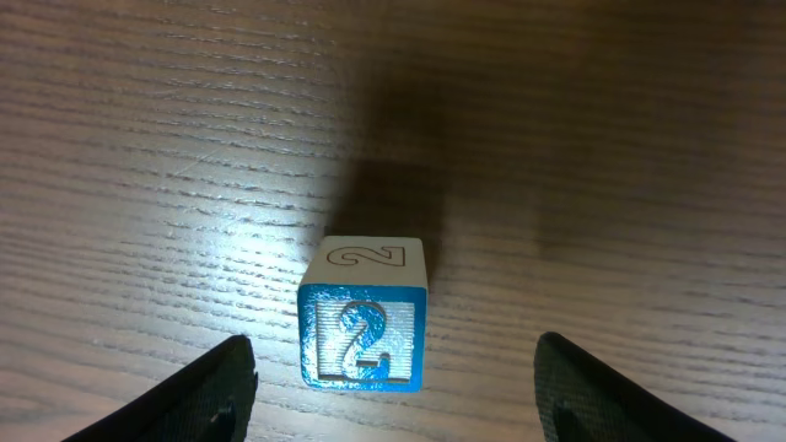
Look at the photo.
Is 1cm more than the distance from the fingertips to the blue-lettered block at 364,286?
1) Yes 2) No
2
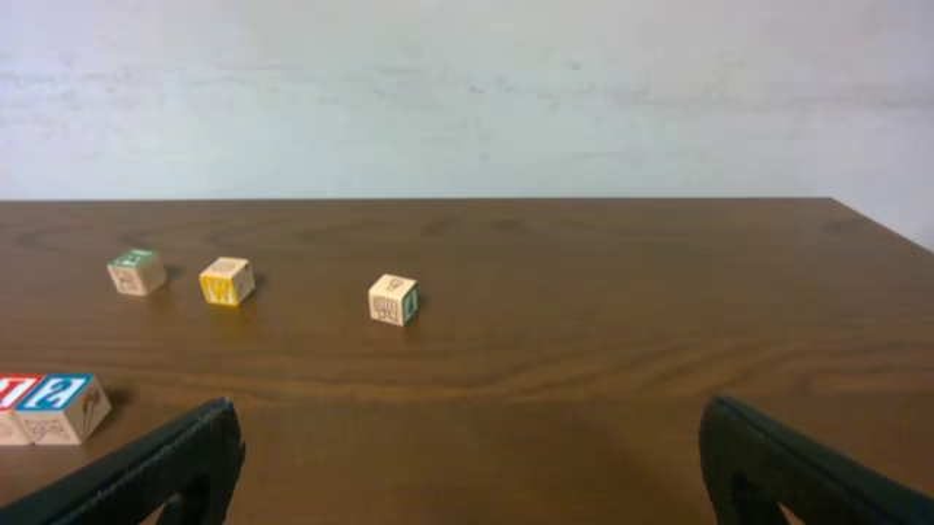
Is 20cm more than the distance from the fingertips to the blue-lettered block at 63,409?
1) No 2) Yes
1
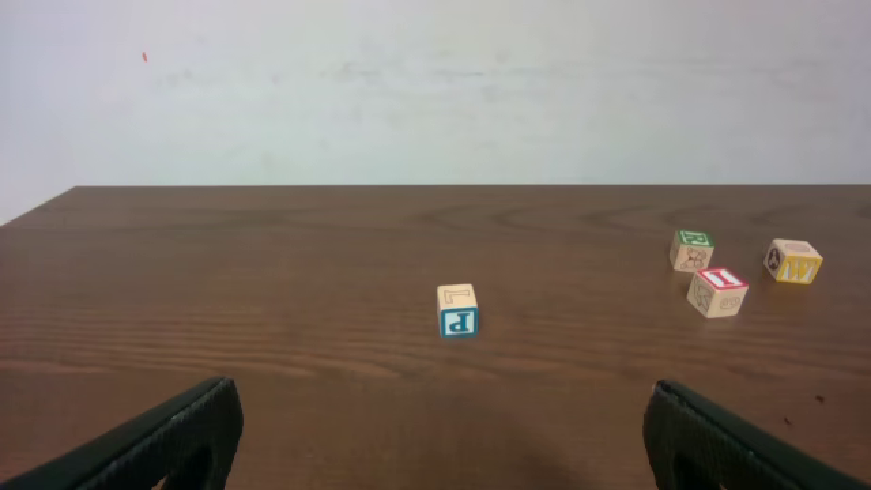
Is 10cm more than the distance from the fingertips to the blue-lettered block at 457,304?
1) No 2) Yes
1
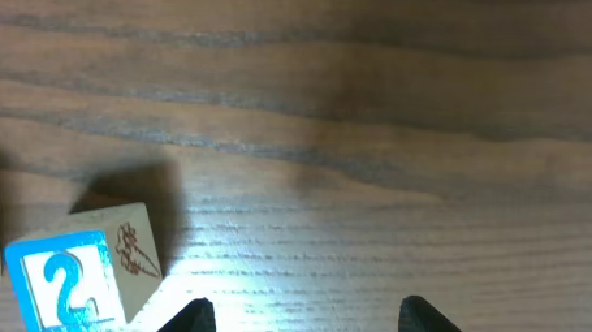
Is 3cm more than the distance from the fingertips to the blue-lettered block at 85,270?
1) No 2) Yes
1
